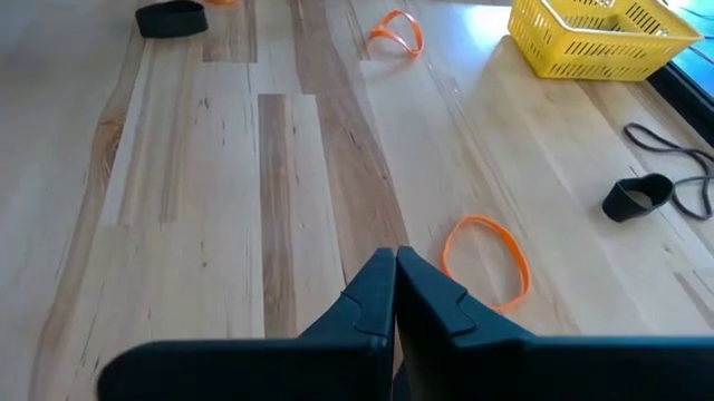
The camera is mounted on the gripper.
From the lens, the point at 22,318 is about 166 millimeters away.
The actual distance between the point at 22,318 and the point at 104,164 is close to 94 millimeters.
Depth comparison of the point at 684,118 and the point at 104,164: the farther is the point at 684,118.
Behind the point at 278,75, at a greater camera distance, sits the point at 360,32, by 57 millimeters.
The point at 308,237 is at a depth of 214 millimeters.
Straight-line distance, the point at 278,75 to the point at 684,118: 392 millimeters.
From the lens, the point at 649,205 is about 255 millimeters away.
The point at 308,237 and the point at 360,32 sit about 235 millimeters from each other.
